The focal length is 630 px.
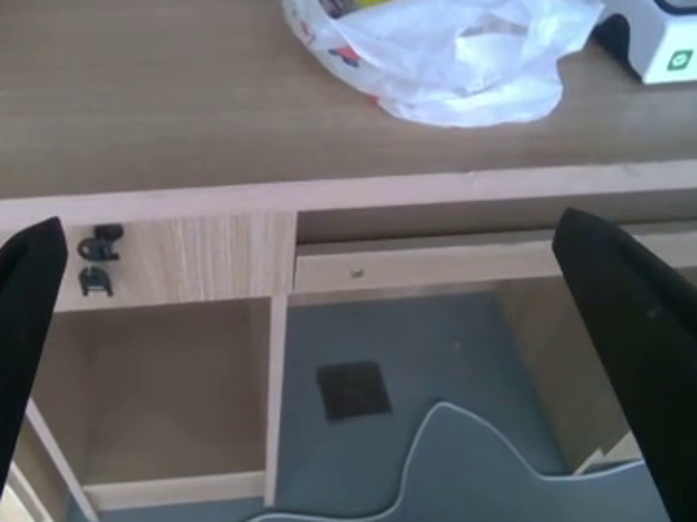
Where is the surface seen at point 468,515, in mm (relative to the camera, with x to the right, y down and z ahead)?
(179, 389, 983)

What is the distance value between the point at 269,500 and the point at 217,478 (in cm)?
10.1

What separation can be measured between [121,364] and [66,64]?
54.1 centimetres

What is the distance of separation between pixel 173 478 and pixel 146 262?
1.522 ft

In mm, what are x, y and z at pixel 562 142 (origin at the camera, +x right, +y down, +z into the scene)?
(156, -88, 489)

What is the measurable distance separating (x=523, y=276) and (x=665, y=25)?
0.225 m

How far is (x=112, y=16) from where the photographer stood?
0.531 m

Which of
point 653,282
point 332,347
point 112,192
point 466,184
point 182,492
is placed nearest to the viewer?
point 653,282

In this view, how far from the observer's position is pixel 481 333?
1.186m

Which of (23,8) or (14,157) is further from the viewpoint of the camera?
(23,8)

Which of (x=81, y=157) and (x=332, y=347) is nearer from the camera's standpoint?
(x=81, y=157)

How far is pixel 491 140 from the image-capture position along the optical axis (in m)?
0.481

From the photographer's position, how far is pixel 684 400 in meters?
0.097

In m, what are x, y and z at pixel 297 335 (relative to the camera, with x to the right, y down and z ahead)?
(-0.093, 0.137, 1.128)

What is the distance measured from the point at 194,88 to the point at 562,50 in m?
0.265

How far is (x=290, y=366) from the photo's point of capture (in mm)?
1098

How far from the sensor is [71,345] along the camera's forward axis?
31.09 inches

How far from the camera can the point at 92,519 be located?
0.875m

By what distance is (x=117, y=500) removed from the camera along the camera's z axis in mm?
849

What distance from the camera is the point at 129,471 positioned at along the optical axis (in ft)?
2.655

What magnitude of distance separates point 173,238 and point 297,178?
0.348ft

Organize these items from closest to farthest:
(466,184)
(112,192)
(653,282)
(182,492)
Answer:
(653,282)
(112,192)
(466,184)
(182,492)

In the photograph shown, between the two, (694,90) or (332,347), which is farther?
(332,347)
